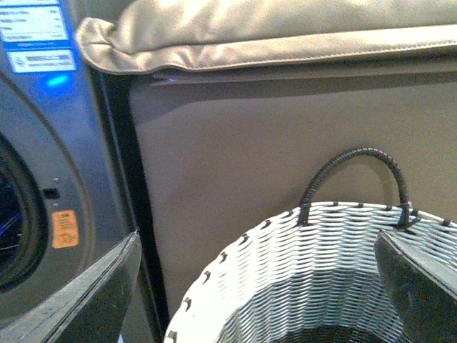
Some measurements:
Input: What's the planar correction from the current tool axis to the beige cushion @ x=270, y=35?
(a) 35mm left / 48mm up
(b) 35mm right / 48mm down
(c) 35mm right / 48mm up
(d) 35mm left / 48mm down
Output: c
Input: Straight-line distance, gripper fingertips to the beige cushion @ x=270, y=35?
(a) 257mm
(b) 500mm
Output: a
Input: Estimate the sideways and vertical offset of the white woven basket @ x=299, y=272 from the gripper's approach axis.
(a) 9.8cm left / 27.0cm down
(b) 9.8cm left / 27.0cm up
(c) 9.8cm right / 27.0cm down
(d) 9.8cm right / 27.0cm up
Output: c
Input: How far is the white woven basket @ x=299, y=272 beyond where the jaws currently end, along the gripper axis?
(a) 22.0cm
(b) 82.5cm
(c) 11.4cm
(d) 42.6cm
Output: a
